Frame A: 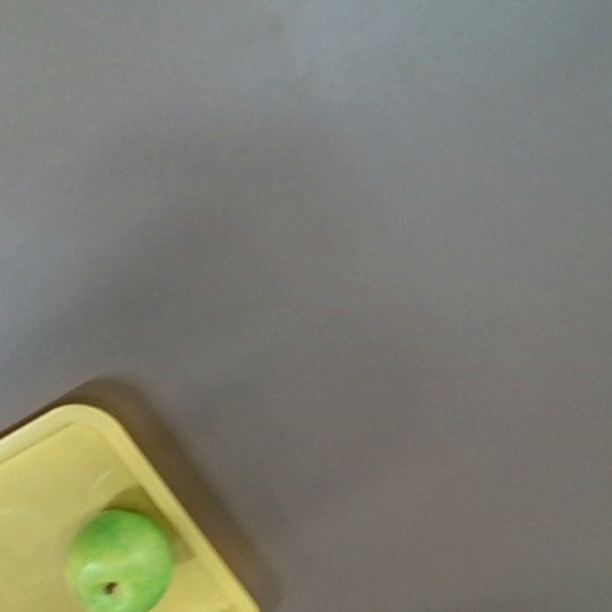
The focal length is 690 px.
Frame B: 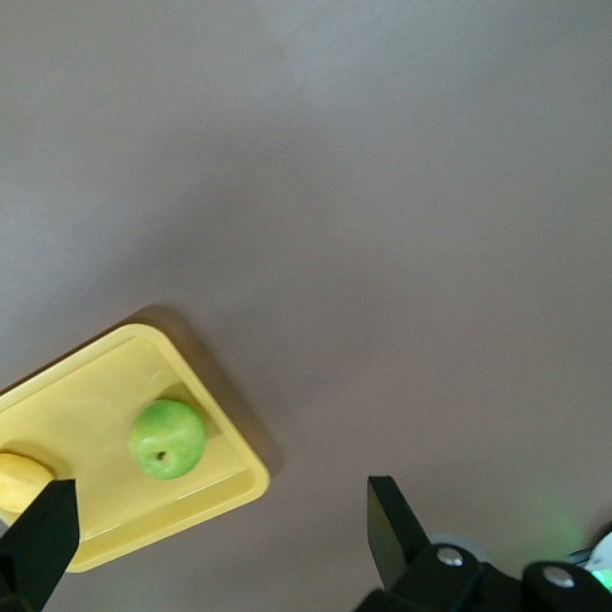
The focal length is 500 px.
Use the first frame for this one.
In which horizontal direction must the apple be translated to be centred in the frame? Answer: Right
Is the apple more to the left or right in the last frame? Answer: Left
